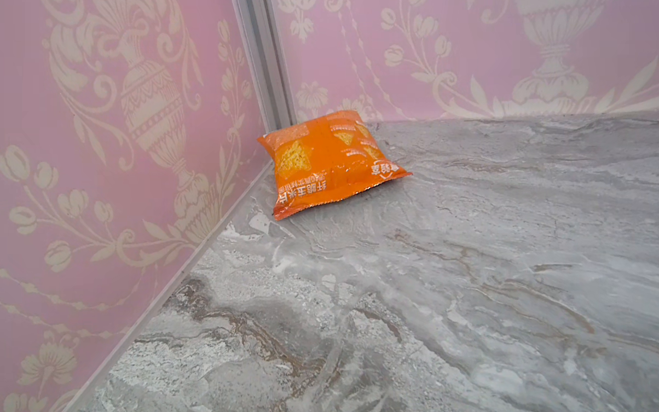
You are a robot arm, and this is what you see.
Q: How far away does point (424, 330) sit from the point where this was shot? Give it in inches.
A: 9.7 inches
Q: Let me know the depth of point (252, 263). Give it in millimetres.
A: 323 millimetres
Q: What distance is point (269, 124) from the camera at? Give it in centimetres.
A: 57.2 centimetres
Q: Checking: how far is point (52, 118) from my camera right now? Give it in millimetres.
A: 269 millimetres
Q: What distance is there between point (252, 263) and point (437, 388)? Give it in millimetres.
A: 176 millimetres
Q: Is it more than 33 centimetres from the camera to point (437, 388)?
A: no
